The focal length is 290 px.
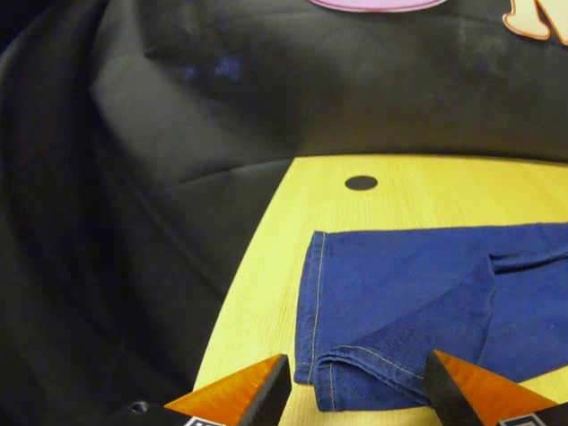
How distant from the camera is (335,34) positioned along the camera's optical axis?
1.323 ft

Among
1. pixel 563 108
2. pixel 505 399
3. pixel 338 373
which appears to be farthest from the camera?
pixel 563 108

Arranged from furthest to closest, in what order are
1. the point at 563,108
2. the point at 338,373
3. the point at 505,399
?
the point at 563,108 → the point at 338,373 → the point at 505,399

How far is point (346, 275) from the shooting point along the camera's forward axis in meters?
0.284

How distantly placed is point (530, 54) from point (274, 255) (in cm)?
61.1

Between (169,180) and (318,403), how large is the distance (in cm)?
61.0

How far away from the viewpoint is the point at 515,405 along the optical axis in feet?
0.180

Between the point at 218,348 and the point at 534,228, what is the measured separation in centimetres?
40.6

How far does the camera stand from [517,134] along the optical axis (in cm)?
42.3

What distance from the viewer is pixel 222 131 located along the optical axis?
567 millimetres

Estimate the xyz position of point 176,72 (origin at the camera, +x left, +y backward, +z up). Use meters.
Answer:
(0.236, -0.490, 0.321)

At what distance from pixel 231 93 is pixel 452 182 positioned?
1.462ft

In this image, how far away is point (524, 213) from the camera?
1.011ft

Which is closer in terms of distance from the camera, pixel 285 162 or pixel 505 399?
pixel 505 399

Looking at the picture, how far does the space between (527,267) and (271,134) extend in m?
0.503

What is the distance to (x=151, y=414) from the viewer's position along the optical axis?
0.069 metres

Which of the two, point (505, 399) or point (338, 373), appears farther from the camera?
point (338, 373)

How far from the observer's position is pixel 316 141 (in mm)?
551

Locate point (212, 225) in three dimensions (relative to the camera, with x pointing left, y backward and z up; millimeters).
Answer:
(182, -706, -32)

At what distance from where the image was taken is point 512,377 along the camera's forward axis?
0.129 meters

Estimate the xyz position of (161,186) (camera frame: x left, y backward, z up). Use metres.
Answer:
(0.299, -0.652, 0.076)

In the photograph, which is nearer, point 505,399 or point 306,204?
point 505,399

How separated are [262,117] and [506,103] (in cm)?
47.6
